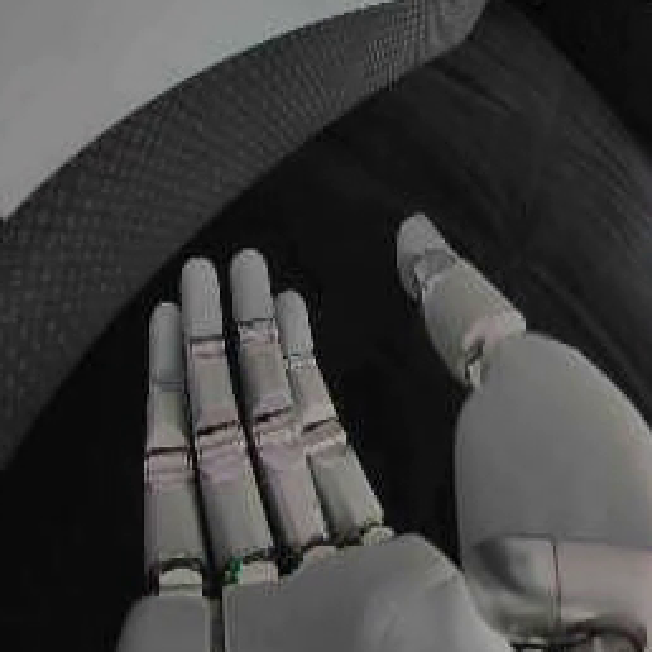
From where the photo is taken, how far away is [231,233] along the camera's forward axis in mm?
285

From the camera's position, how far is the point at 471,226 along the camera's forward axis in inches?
14.85

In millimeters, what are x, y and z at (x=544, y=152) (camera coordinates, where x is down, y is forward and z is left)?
(-251, 479, -370)

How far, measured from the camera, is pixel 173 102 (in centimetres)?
16.4

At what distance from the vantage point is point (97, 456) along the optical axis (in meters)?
0.195

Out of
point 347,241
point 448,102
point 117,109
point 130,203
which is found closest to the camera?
point 117,109

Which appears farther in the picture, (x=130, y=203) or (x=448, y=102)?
(x=448, y=102)

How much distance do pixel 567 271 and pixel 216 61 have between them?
0.468 metres

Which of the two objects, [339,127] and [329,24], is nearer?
[329,24]

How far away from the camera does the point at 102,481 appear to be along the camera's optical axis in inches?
7.51

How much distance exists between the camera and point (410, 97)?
42.3cm

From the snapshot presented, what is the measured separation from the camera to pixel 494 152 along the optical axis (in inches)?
17.04

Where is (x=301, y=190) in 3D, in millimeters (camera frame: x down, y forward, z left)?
(-104, 320, 25)

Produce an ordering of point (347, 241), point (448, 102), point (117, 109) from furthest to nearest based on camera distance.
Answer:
point (448, 102) > point (347, 241) > point (117, 109)

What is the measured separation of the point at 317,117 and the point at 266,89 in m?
0.102

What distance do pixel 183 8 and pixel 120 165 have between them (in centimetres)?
7.0

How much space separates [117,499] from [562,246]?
556 millimetres

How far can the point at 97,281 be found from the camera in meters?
0.188

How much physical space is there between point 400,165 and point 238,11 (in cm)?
25.6

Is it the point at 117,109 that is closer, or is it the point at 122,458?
the point at 117,109

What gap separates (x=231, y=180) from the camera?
0.855 ft

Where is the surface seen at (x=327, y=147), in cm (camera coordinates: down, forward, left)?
(-15.2, 34.7, 0.3)

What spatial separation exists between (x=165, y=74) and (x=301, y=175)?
190 mm
